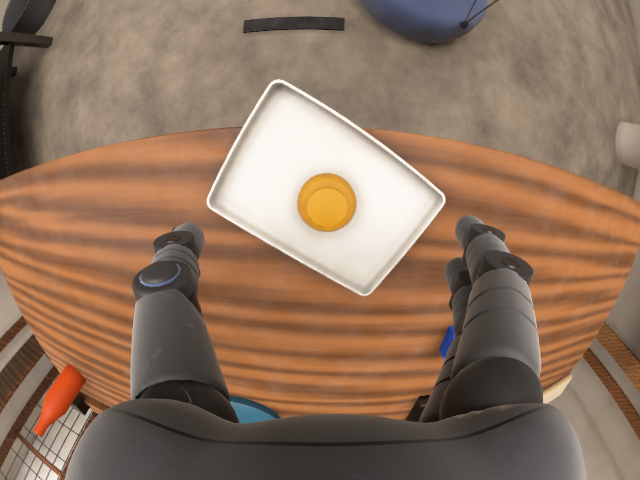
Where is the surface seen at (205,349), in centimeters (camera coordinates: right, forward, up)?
(-3.4, 6.5, -3.2)

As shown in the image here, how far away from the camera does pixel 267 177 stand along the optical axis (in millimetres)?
238

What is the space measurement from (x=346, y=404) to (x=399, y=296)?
0.26 metres

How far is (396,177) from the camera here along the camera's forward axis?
9.36 inches

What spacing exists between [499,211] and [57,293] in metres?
0.77

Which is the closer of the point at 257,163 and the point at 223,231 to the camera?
the point at 257,163

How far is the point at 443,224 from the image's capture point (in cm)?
26.0

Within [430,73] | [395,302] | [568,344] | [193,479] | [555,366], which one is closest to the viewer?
[193,479]

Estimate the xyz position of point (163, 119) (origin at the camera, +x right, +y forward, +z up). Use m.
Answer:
(-0.686, 0.888, 0.528)

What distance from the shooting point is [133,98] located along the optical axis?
83.2cm

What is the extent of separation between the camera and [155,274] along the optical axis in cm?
8.3

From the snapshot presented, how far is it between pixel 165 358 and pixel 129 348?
479 millimetres

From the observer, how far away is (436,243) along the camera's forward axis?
0.27m

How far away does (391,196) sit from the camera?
0.806ft

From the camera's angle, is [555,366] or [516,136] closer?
[555,366]

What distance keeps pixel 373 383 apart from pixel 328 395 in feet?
0.27

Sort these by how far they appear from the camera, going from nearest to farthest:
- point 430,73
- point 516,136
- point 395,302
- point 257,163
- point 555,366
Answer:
point 257,163
point 395,302
point 555,366
point 430,73
point 516,136

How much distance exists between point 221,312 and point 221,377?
276 millimetres

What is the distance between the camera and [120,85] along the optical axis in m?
0.80

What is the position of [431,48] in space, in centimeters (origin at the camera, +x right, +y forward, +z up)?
(45.7, 77.2, 78.5)

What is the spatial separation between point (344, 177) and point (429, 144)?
0.09 metres

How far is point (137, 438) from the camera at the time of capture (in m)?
0.02
